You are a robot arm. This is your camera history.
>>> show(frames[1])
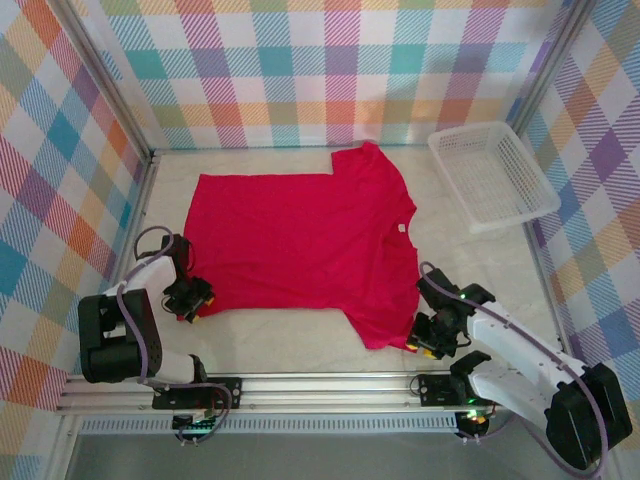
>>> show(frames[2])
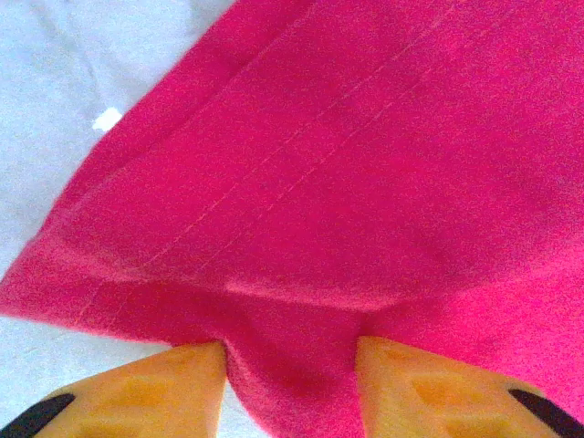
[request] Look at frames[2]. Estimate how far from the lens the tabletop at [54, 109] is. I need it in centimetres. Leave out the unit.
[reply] 6.3
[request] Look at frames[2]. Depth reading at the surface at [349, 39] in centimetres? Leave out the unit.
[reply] 6.0
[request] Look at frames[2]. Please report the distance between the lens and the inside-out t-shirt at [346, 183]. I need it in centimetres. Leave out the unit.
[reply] 7.1
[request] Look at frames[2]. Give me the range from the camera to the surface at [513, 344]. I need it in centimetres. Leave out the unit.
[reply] 9.3
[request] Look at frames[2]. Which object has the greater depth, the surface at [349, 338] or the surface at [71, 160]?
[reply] surface at [349, 338]
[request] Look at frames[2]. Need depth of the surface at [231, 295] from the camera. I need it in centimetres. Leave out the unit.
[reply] 8.2
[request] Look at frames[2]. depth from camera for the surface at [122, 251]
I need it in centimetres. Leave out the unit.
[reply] 7.2
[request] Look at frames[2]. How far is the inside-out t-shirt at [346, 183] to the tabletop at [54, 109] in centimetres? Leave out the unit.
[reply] 5.5
